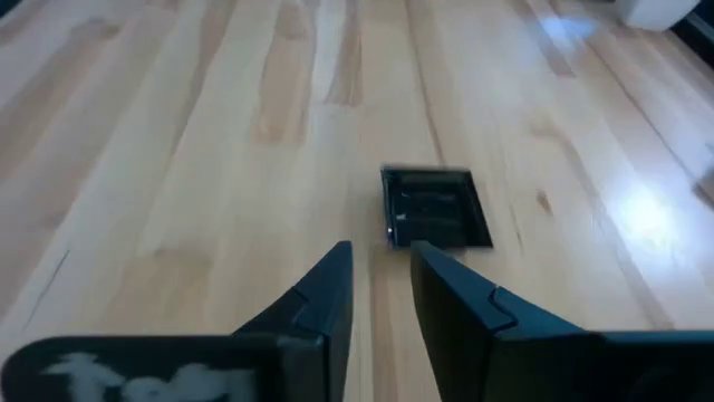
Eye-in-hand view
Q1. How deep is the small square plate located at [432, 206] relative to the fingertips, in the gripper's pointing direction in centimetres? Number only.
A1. 12

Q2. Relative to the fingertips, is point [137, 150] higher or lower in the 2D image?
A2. higher

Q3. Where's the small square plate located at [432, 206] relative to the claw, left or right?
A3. right

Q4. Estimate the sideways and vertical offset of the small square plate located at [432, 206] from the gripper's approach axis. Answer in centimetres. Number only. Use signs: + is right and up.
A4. [4, -3]

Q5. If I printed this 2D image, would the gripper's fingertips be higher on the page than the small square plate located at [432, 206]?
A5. no

